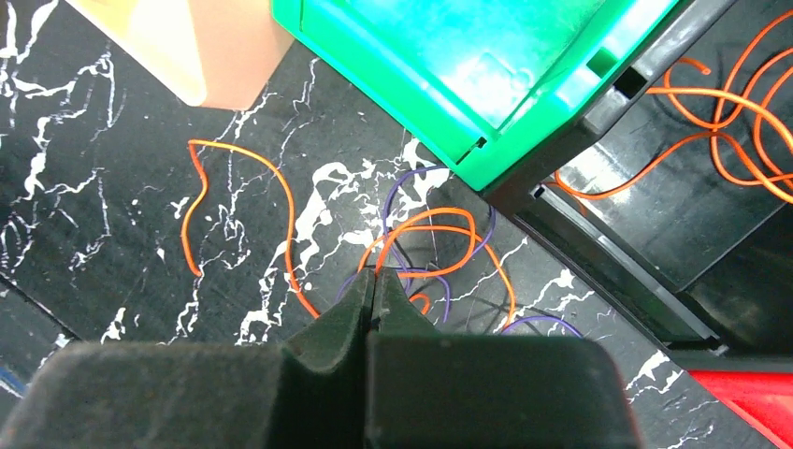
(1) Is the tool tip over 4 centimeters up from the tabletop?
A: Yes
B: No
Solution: A
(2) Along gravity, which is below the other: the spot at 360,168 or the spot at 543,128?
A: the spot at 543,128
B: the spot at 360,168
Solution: B
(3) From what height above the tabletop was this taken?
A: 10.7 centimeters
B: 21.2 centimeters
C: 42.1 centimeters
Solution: B
